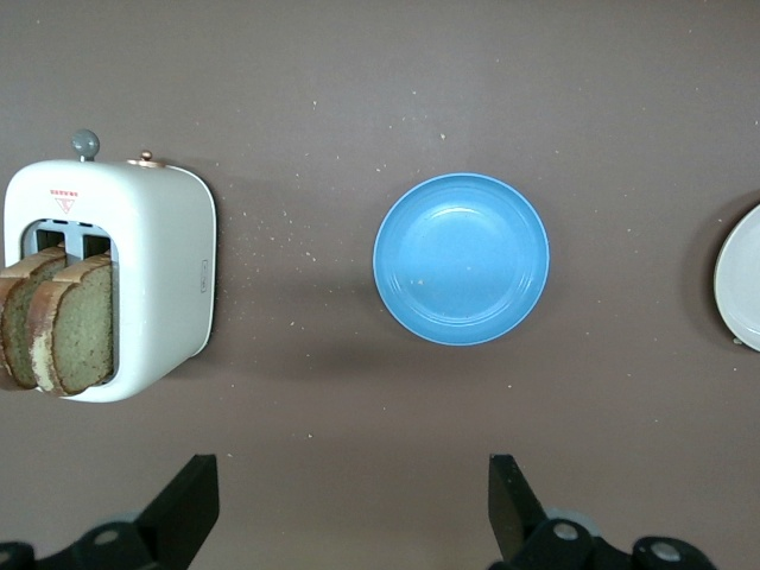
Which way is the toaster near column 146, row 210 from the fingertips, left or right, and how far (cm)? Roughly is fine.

Left: 20cm.

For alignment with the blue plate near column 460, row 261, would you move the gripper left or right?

Right.

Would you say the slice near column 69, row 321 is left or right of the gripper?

Left.

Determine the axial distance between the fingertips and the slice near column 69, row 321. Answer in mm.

196mm.

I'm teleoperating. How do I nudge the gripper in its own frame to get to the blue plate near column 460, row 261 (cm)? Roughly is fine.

Right: 10cm, up: 6cm, forward: 38cm.

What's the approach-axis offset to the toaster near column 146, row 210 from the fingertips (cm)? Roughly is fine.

25cm.

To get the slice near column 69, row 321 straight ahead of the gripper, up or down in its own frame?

Up.

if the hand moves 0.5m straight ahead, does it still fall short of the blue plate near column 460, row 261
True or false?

False.

